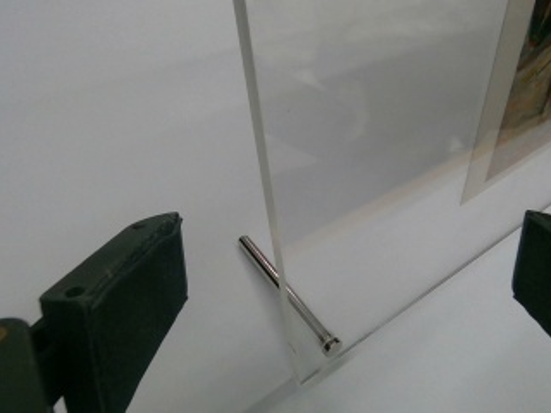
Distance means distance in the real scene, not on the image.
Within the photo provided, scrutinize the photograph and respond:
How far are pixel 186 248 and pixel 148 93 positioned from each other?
133mm

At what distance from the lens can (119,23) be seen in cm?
32.7

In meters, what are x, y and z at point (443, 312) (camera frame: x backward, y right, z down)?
(-0.161, 0.075, 0.048)

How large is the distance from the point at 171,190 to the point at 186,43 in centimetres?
15.9

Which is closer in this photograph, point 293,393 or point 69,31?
point 293,393

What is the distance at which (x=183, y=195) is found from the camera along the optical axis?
20.5cm

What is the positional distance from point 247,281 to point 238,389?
0.046 meters

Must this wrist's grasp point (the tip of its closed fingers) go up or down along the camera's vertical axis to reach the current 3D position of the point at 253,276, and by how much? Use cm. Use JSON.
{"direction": "down", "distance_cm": 2.5}

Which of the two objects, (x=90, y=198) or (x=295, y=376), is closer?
(x=295, y=376)

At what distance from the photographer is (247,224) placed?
19.2cm

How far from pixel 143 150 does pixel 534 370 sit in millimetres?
225

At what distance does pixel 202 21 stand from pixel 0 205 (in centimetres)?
22.2

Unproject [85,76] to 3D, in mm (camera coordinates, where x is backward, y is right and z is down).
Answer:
(-275, -133, -92)

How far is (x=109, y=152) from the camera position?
0.226 m

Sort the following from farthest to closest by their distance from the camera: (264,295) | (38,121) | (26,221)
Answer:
(38,121)
(26,221)
(264,295)

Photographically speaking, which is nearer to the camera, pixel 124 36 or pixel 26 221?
pixel 26 221

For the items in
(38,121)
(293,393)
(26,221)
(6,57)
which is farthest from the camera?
(6,57)

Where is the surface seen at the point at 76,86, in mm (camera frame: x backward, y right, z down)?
(-267, -135, -82)

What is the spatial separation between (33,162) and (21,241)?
0.181ft

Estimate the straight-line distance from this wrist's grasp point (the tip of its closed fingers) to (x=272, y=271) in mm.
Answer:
65

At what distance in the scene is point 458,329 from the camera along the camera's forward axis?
15.6 cm

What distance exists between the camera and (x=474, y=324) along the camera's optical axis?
0.157 metres

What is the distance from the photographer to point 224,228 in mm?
191

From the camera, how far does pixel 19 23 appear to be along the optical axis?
0.321 metres

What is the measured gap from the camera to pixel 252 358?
0.491 ft

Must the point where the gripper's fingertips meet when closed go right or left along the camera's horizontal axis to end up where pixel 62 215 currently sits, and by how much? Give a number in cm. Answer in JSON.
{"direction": "left", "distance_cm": 12.6}

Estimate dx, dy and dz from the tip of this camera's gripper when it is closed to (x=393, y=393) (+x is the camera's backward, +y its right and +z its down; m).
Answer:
(-0.028, 0.026, 0.065)
